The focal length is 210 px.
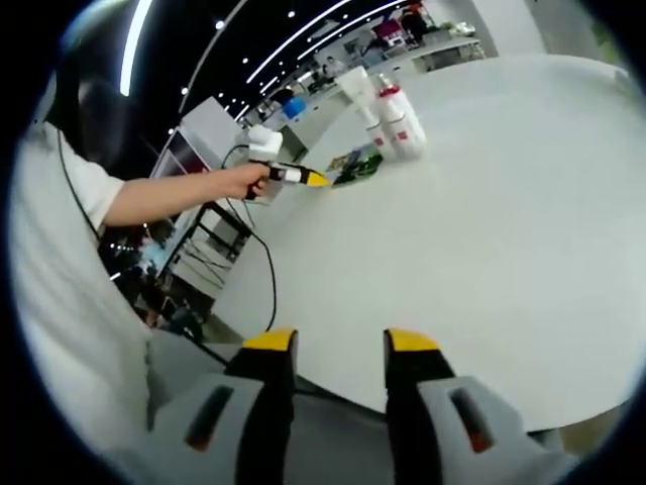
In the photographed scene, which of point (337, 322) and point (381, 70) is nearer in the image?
point (337, 322)

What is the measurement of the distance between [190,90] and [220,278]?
3698 millimetres

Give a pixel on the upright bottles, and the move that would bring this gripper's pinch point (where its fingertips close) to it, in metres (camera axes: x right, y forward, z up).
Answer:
(390, 117), offset (0.072, 0.169, 0.247)

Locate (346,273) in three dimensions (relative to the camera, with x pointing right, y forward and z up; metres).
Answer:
(0.011, 0.273, -0.048)

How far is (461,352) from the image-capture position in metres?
0.135

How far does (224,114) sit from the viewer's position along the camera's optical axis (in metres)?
3.669

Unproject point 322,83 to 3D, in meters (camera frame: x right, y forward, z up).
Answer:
(-0.387, 4.180, 3.741)

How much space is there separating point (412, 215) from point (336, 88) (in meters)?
3.345

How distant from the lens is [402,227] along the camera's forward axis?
0.867 feet

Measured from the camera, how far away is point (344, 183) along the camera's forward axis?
0.431 meters

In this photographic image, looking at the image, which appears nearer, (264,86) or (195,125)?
(195,125)

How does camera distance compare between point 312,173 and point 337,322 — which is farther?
point 312,173

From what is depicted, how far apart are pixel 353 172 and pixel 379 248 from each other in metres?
0.226

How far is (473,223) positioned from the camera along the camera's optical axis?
7.95 inches

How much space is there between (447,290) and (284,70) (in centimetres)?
627.2

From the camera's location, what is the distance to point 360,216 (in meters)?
0.331

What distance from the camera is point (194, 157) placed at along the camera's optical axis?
1.777ft

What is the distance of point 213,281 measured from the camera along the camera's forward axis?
1650 millimetres
